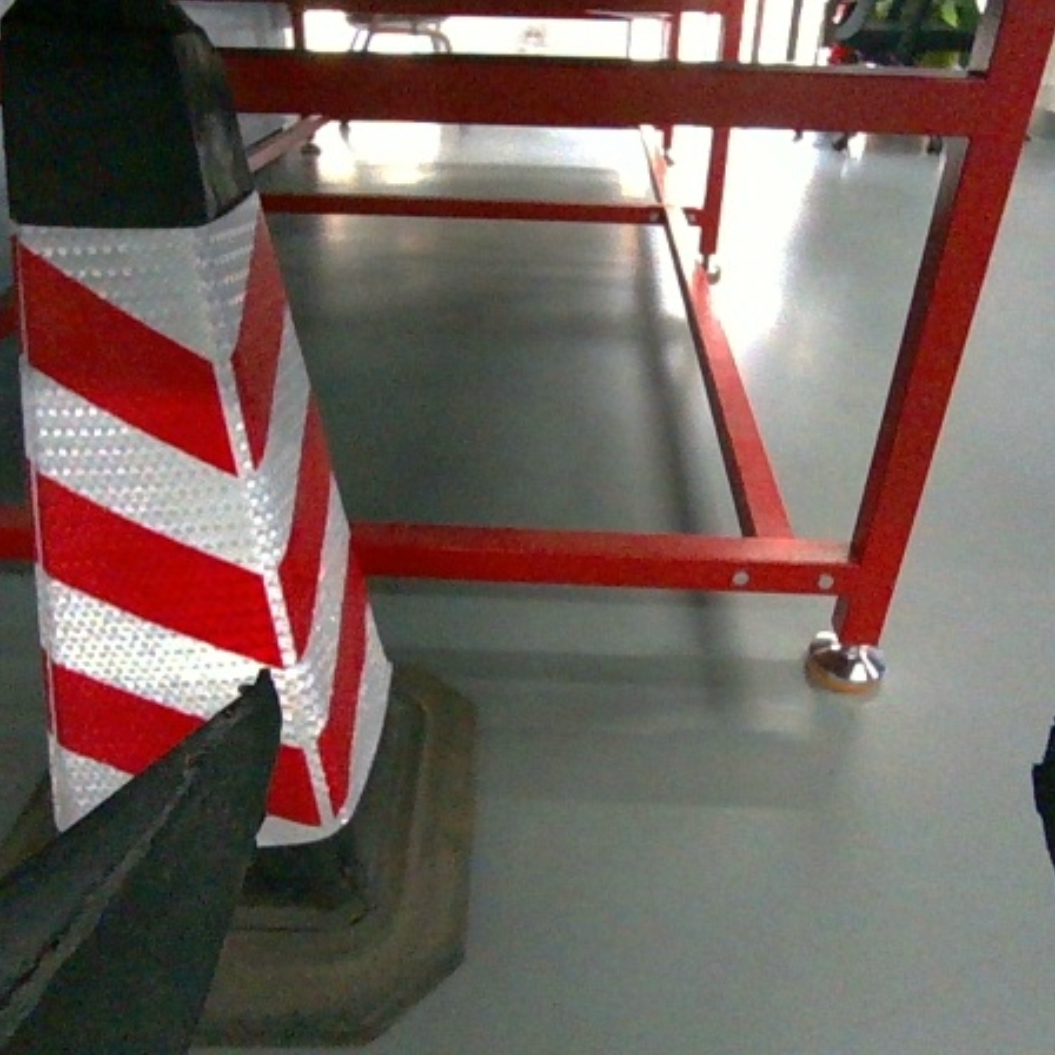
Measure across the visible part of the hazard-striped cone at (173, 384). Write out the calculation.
True span: about 16.0 cm
Opposite edges: (25, 396), (307, 375)
Apparent span = sqrt((307 - 25)^2 + (396 - 375)^2) = 283 px
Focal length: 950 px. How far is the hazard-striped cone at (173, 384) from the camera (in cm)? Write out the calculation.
Distance = focal length * true span / apparent span = 950 * 16.0 / 283 = 53.7 cm
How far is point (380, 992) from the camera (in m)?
0.622
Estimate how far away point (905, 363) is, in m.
0.764
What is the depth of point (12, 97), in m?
0.445
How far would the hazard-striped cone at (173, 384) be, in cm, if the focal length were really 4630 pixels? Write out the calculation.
Distance = focal length * true span / apparent span = 4630 * 16.0 / 283 = 261.8 cm
